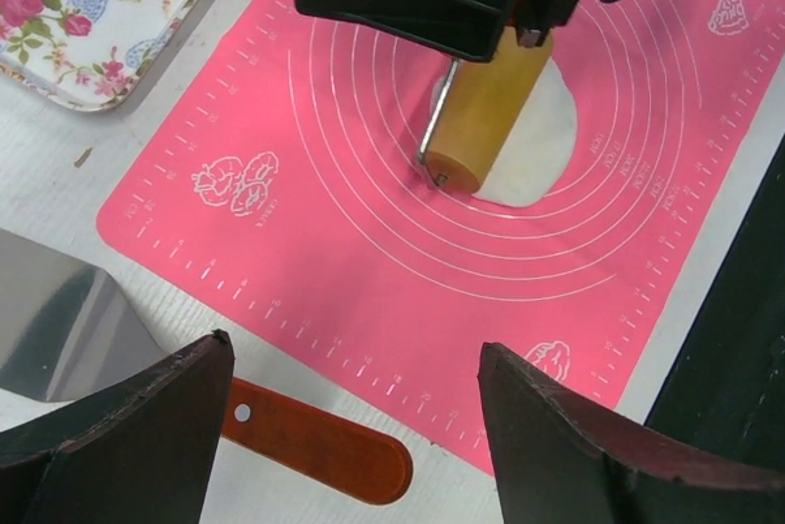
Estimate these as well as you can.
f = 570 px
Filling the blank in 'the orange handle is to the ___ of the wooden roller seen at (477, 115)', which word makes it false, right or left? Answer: Right
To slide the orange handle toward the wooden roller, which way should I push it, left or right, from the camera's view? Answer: Right
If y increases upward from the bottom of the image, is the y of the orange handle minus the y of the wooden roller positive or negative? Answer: Negative
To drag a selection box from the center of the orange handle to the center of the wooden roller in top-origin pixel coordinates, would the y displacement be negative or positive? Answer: Negative
